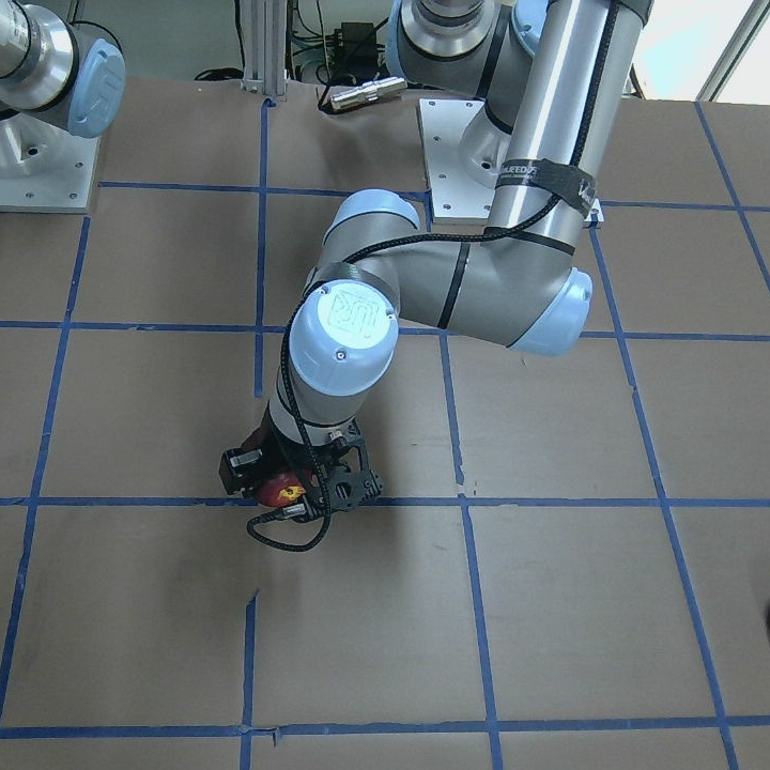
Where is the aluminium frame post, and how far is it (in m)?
(264, 20), 1.087 m
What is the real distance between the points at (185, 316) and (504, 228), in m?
0.503
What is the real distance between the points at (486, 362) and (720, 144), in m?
0.604
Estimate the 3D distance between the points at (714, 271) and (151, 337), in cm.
78.8
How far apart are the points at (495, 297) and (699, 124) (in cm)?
86.6
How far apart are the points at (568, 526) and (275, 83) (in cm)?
79.7
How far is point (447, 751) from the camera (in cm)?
73.4
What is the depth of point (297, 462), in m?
0.654
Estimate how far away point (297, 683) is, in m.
0.758
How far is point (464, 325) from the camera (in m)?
0.610
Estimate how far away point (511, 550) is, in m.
0.838
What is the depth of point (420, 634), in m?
0.790
